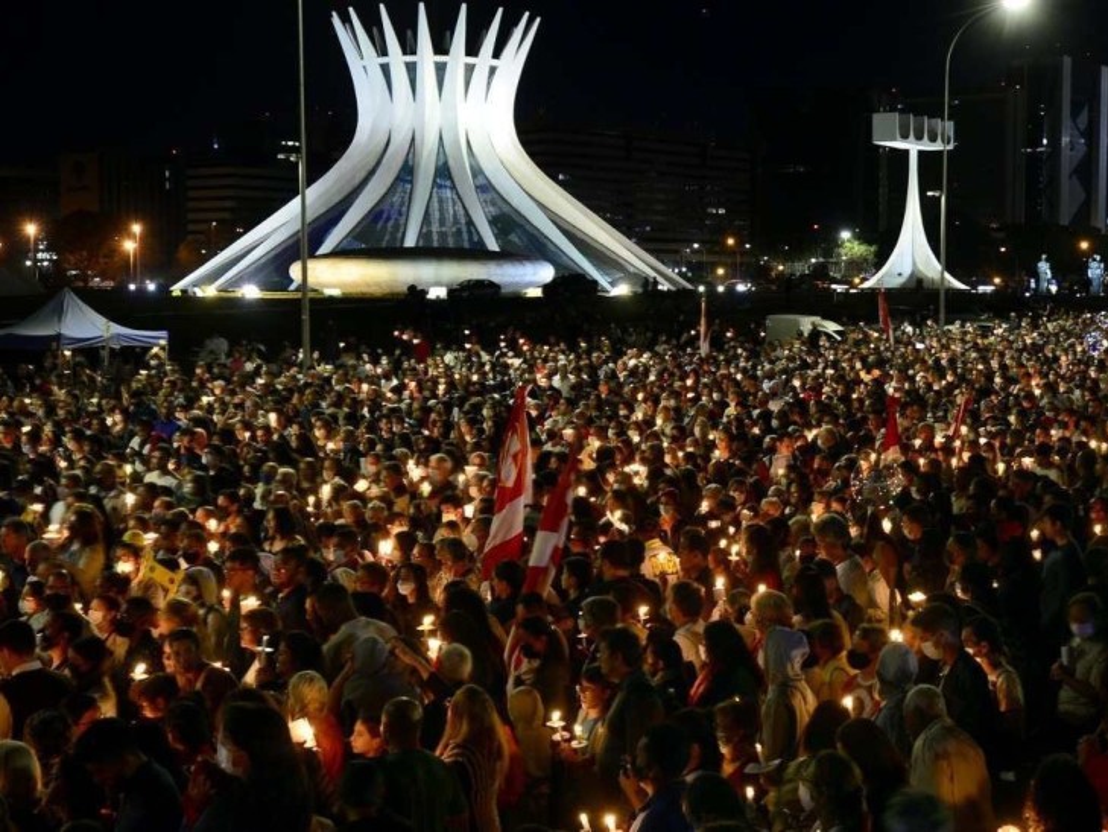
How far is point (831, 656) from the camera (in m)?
6.766
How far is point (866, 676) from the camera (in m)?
6.699
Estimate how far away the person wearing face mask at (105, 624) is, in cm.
752.7
